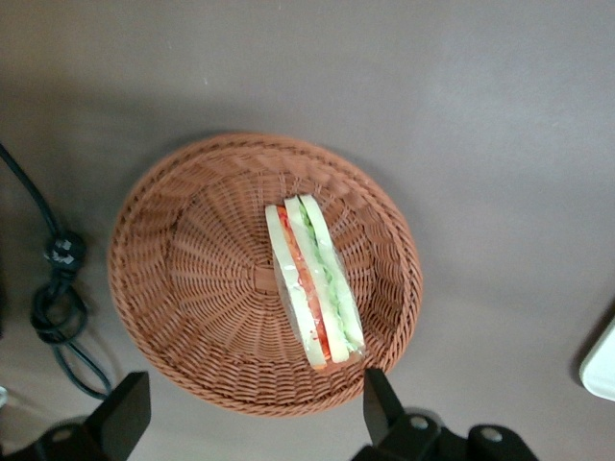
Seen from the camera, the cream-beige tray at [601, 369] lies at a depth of 16in.
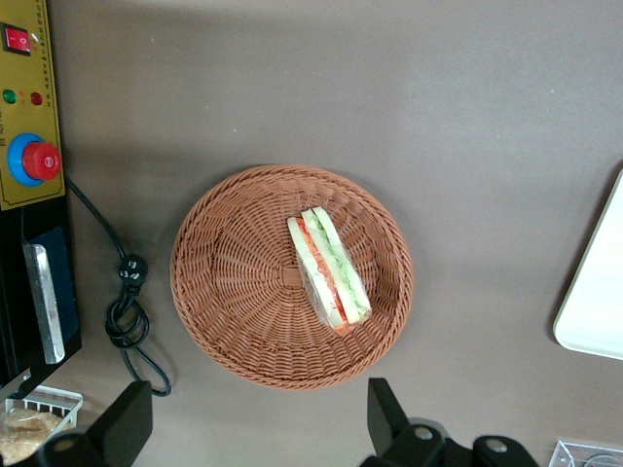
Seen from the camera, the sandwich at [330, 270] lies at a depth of 16in.
